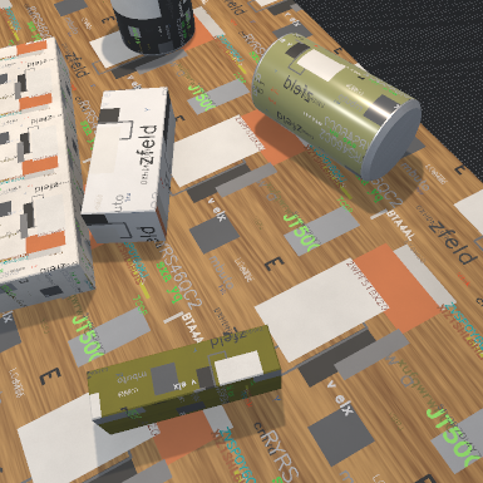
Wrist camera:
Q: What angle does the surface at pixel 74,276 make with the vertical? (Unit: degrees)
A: 0 degrees.
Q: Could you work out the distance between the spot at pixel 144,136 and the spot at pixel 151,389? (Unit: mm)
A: 200 mm.
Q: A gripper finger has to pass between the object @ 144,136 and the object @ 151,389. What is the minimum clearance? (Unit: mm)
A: 104 mm.
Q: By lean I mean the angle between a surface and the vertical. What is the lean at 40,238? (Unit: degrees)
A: 90 degrees.
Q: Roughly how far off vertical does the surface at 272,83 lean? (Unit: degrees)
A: 33 degrees.
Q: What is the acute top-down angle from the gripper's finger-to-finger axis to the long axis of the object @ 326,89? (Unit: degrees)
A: 46 degrees.
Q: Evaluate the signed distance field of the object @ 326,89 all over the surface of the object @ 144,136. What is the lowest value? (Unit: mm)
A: 68 mm.
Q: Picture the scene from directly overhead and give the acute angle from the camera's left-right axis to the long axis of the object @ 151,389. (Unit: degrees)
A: 14 degrees.
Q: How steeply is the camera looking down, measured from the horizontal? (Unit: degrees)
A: 56 degrees.
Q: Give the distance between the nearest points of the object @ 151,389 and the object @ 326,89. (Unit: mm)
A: 142 mm.
